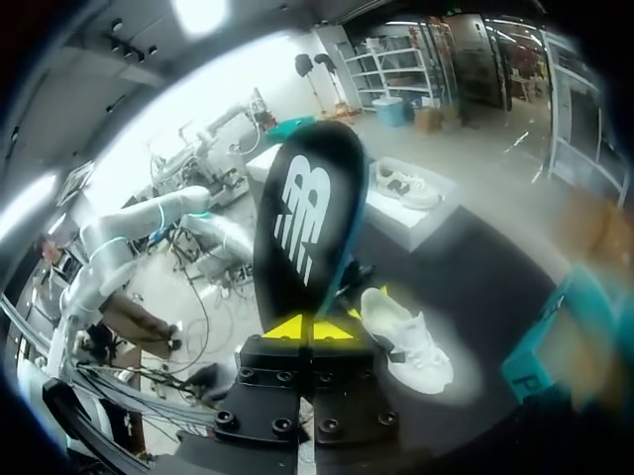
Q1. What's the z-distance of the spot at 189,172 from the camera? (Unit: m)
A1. I'd estimate 3.370 metres.

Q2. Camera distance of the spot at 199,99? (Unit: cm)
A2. Roughly 288.6 centimetres.

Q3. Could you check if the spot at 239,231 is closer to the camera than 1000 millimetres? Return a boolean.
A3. true

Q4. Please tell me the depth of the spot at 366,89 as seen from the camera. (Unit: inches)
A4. It's roughly 149.3 inches from the lens.

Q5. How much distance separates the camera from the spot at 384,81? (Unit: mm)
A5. Close to 3017 millimetres.

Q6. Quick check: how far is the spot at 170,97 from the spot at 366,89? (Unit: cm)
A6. That's roughly 415.8 centimetres.

